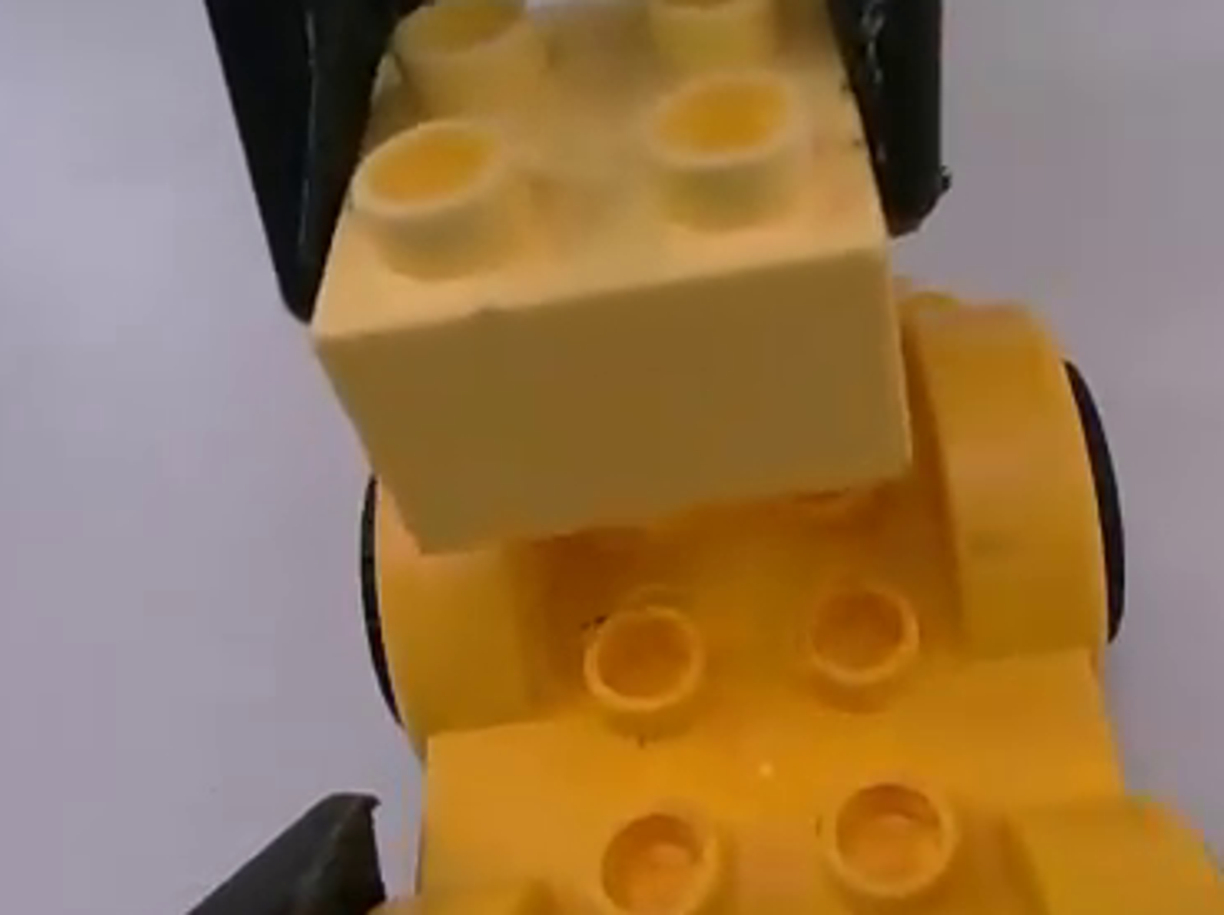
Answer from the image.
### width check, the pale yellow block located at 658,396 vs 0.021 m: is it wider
Yes.

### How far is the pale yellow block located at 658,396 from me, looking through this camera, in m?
The depth is 0.078 m.

